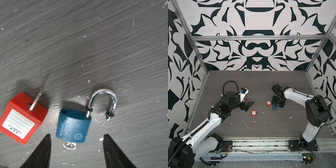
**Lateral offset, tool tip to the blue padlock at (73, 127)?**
Something like 0.4 centimetres to the left.

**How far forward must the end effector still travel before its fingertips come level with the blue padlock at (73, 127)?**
Approx. 1.0 centimetres.

